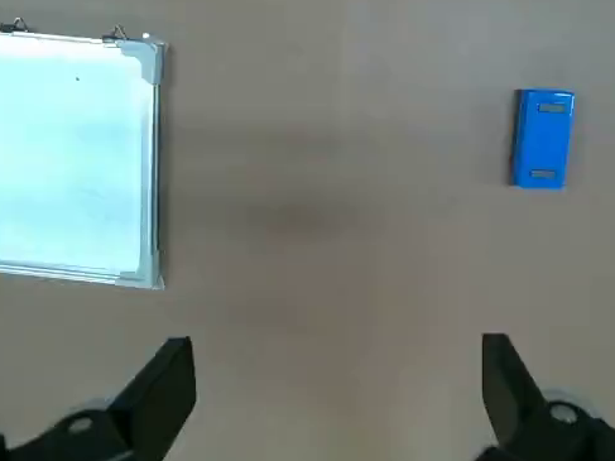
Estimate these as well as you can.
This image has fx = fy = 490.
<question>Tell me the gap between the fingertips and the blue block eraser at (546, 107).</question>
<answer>43.4 centimetres</answer>
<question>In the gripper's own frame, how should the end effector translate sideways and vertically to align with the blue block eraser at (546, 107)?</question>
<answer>19.7 centimetres to the right, then 7.4 centimetres up</answer>
